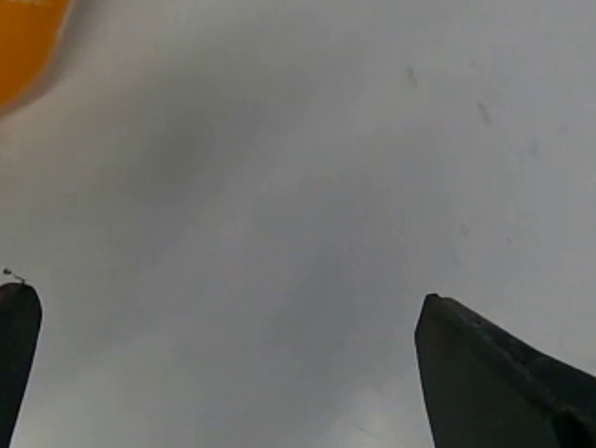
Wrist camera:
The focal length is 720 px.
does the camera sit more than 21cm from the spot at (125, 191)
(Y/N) Y
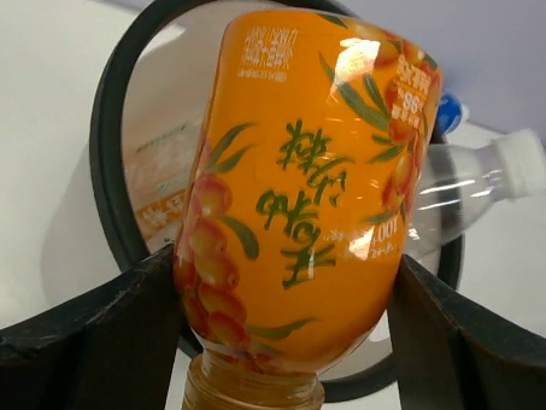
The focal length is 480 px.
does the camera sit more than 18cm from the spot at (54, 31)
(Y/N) Y
